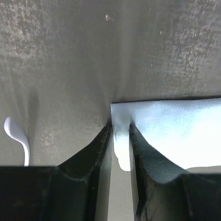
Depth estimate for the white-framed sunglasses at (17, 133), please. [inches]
5.4
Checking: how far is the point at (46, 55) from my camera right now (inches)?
4.6
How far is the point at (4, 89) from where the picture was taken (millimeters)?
134
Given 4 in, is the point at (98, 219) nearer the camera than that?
Yes
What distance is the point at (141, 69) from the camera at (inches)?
4.8
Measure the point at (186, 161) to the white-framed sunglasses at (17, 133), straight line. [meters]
0.129
